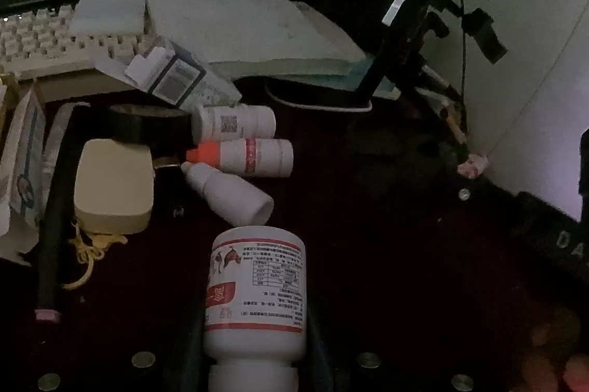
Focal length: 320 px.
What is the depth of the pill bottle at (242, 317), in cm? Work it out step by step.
Actual size: about 3.2 cm
Edges: (205, 317), (305, 319)
Size in pixels = sqrt((305 - 205)^2 + (319 - 317)^2) = 100 px
Distance from the camera = focal length * actual size / size in pixels = 320 * 3.2 / 100 = 10.2 cm
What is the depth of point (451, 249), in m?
0.232
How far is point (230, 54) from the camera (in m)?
0.255
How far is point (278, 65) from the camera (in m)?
0.269
